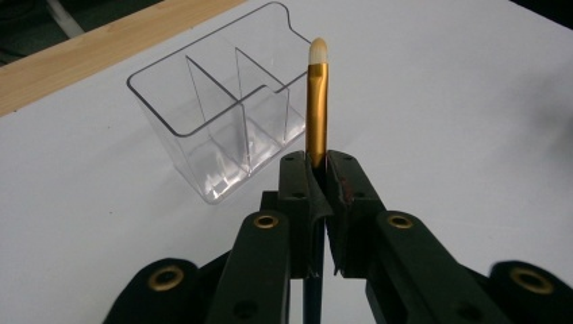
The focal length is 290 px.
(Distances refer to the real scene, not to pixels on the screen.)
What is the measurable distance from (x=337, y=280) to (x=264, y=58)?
0.189 m

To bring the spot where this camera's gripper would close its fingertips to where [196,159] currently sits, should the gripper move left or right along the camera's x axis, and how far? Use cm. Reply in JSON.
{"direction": "left", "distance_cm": 6.6}

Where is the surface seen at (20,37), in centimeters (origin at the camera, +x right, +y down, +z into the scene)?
(-119.1, -56.3, 130.8)

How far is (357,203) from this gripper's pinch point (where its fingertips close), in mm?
37

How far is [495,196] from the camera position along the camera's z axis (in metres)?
0.266

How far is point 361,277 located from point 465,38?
410 mm

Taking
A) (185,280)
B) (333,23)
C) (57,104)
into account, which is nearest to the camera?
(185,280)

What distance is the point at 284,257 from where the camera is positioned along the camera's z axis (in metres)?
0.061

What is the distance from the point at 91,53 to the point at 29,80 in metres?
0.071

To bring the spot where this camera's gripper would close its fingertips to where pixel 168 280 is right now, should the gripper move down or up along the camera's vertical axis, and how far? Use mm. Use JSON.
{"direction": "down", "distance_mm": 16}

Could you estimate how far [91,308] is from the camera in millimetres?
201

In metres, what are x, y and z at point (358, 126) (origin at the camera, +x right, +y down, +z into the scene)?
(0.073, -0.037, 0.297)

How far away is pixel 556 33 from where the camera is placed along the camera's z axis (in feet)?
1.280

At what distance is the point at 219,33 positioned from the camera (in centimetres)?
20.4

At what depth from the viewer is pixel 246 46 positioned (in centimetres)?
22.8

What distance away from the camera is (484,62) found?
0.355 meters

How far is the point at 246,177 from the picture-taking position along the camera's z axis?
25.8 cm

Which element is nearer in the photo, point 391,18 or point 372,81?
point 372,81

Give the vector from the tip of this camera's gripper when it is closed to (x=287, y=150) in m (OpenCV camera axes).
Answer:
(-0.009, -0.019, 0.163)

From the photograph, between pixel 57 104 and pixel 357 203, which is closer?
pixel 357 203

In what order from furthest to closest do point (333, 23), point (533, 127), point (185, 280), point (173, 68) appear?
1. point (333, 23)
2. point (533, 127)
3. point (173, 68)
4. point (185, 280)

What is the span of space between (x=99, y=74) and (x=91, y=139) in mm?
84

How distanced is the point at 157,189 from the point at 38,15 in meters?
1.723

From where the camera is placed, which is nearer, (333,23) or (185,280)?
(185,280)

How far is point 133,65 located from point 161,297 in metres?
0.331

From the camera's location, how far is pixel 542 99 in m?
0.330

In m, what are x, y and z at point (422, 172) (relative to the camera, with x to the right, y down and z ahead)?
(0.127, 0.009, 0.274)
